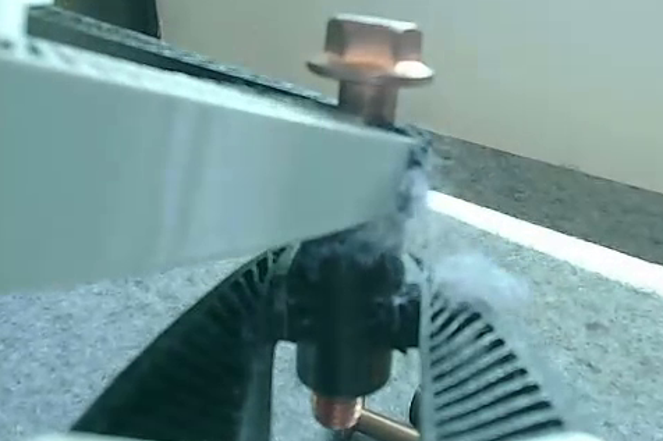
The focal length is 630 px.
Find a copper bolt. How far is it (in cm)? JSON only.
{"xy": [371, 54], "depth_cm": 10.4}
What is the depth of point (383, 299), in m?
0.114
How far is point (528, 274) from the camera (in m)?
0.377
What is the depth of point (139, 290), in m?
0.362
